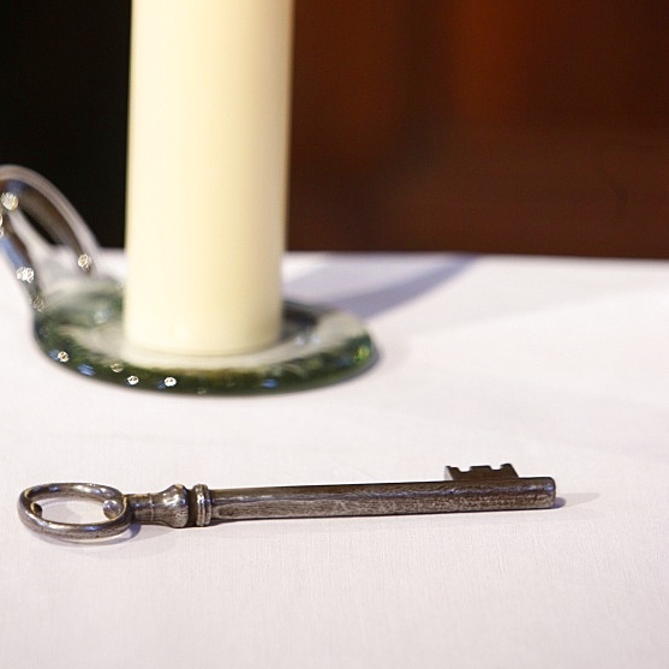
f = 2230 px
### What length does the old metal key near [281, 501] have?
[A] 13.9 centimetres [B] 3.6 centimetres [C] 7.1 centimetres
[A]

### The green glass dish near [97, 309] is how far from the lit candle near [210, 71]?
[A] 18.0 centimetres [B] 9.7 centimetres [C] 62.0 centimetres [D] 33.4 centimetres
[B]

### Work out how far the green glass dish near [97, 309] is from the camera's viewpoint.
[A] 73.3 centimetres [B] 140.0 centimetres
[A]

